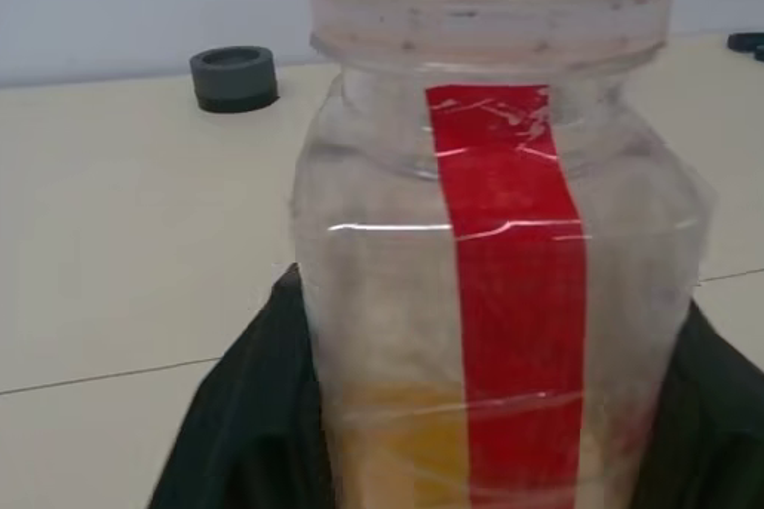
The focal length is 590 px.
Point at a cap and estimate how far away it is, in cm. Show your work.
Position in the image: (233, 77)
Edge pixels: (194, 85), (275, 73)
Size in pixels = √((275 − 194)² + (85 − 73)²) = 82 px
True size ≈ 5.9 cm
Distance from the camera = focal length × true size ÷ size in pixels = 590 × 5.9 ÷ 82 = 42.5 cm
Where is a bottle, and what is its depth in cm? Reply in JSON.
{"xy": [500, 230], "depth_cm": 5.9}
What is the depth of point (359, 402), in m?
0.066
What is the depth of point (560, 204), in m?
0.061
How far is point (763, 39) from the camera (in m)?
0.554
